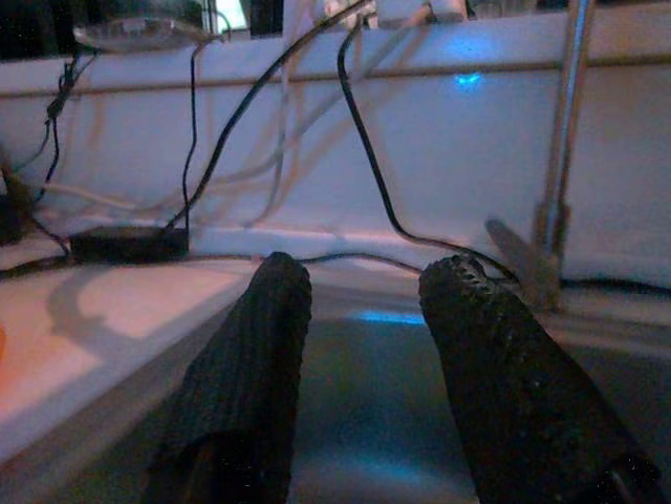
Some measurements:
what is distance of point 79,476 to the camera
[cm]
21.9 centimetres
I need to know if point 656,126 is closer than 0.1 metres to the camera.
No
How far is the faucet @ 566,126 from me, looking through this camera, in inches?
13.1 inches
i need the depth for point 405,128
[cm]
41.2 centimetres
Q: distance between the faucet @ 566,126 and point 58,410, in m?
0.410 metres
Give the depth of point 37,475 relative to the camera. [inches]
8.4 inches
